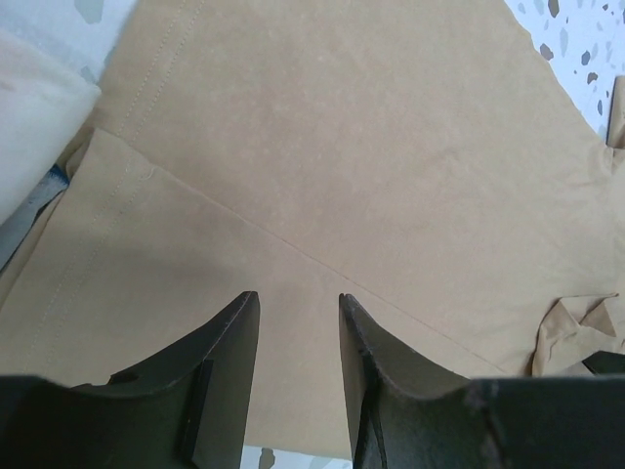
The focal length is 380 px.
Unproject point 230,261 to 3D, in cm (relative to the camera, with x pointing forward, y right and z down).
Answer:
(19.8, -4.6, 1.2)

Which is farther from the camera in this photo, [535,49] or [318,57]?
[535,49]

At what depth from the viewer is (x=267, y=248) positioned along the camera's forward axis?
8.19 inches

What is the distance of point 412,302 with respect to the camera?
27.5 centimetres

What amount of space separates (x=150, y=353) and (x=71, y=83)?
0.404 ft

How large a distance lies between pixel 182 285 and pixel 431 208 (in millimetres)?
174

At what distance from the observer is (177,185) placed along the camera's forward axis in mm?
178

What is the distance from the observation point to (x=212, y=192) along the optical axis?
0.616 feet

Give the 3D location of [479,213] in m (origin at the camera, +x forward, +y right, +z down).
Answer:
(0.298, 0.126, -0.019)

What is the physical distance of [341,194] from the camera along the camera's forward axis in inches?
8.96

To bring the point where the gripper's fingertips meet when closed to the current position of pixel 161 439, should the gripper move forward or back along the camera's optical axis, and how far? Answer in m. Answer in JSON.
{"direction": "back", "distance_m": 0.093}

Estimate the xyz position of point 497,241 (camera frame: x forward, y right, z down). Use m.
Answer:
(0.317, 0.150, 0.003)

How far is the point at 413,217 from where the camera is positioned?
26.2cm

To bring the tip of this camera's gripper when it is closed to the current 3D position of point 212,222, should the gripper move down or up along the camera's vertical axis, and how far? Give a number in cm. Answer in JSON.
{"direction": "up", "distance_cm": 3.2}

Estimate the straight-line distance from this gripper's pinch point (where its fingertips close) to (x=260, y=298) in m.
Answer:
0.068

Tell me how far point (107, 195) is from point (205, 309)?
7.1cm

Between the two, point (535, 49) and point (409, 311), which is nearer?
point (409, 311)

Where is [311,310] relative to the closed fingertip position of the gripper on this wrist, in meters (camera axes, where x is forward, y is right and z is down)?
(0.081, 0.003, 0.019)

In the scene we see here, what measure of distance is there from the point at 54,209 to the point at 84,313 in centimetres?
4.7

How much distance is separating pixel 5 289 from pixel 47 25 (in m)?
0.104

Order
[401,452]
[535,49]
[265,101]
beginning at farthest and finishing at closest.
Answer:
[535,49]
[265,101]
[401,452]

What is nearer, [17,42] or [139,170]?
[17,42]

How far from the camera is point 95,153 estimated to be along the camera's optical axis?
0.157 metres

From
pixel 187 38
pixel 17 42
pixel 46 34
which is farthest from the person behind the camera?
pixel 187 38

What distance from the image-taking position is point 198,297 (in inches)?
7.57

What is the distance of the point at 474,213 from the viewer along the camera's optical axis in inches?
11.62

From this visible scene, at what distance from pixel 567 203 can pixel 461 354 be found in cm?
18.7
